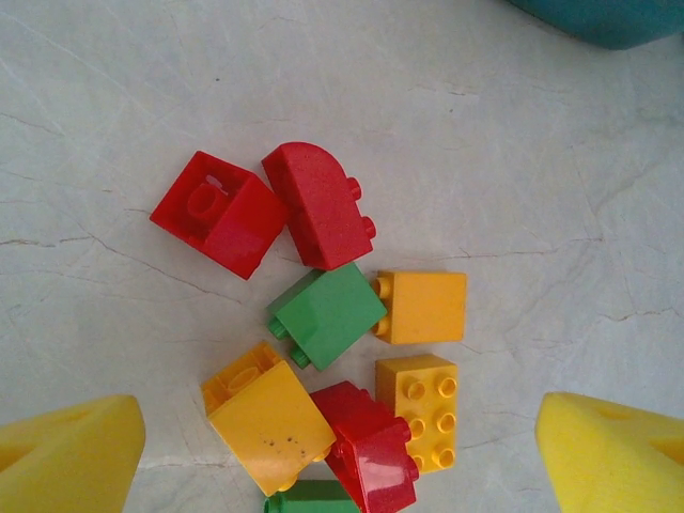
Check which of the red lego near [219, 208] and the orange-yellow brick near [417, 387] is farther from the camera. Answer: It's the orange-yellow brick.
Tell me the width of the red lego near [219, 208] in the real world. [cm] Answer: Probably around 4.1 centimetres.
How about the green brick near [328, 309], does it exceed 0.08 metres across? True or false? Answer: false
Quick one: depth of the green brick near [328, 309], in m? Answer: It's about 0.167 metres away.
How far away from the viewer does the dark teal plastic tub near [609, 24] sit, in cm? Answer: Close to 20.1 centimetres.
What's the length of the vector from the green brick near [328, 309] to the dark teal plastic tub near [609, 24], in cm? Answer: 19.3 centimetres or so.
